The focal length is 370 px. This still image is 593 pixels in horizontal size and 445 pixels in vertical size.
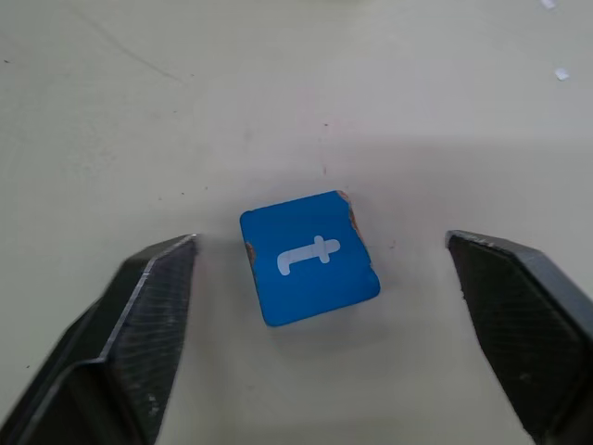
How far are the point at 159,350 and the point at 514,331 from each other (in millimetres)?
70

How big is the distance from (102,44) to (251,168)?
72 millimetres

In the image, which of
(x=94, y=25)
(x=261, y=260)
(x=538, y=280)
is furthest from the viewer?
(x=94, y=25)

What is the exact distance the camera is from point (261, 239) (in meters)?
0.10

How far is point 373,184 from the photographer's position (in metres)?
0.12

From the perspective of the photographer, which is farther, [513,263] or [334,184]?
[334,184]

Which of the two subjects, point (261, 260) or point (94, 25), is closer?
point (261, 260)

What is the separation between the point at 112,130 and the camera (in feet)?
0.39

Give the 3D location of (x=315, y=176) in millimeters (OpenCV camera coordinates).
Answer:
(8, -15, 120)

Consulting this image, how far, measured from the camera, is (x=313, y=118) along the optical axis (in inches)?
4.99

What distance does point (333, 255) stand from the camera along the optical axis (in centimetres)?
9.7

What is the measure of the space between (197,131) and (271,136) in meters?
0.03

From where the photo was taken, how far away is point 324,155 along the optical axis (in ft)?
0.40

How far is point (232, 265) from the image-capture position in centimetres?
10.7

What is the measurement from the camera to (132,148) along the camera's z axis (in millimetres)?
117

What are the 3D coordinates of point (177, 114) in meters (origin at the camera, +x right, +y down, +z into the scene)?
(-0.038, -0.036, 0.122)

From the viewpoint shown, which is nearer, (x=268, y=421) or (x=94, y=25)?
(x=268, y=421)

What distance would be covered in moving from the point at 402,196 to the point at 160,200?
0.08 meters

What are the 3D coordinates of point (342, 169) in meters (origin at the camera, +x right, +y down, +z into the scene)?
(0.017, -0.018, 0.122)

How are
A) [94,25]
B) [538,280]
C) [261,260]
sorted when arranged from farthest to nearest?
[94,25], [261,260], [538,280]

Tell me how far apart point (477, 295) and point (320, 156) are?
0.210 feet

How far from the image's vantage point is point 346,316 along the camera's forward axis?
10.3 centimetres

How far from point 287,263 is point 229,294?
21 millimetres
